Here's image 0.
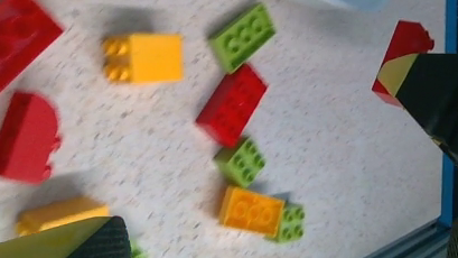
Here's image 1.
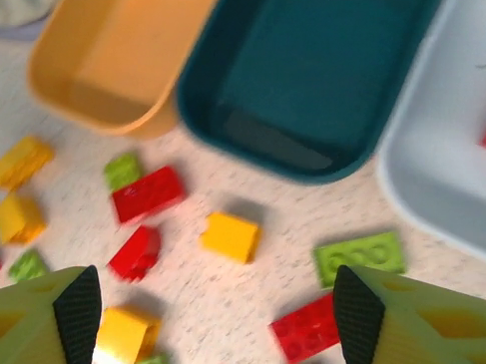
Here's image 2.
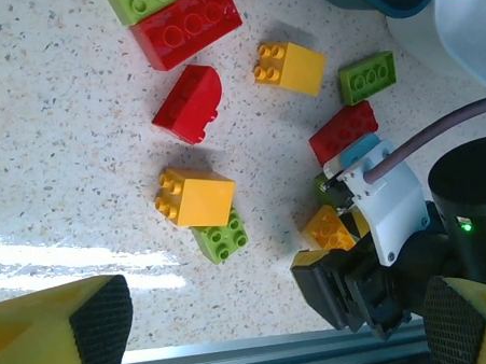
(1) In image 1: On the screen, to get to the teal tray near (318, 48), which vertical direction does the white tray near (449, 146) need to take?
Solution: up
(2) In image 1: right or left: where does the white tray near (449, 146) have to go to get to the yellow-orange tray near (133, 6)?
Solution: left
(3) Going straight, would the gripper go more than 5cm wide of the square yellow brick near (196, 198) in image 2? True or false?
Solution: true
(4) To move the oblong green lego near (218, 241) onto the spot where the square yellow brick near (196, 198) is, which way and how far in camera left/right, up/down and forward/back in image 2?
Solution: 1.1cm left, 3.4cm up, 2.6cm back
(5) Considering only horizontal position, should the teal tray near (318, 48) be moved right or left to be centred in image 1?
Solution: left
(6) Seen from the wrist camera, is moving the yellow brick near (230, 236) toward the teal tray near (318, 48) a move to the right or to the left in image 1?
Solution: right
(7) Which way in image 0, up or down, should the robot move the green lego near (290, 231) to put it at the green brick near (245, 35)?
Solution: up
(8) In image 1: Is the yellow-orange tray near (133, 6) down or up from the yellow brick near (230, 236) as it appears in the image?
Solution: up
